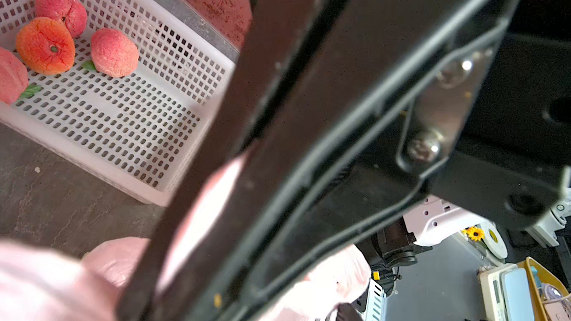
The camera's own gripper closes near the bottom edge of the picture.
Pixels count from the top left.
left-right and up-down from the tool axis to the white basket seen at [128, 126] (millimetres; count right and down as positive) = [-221, 64]
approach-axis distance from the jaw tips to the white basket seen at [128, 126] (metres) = 0.34
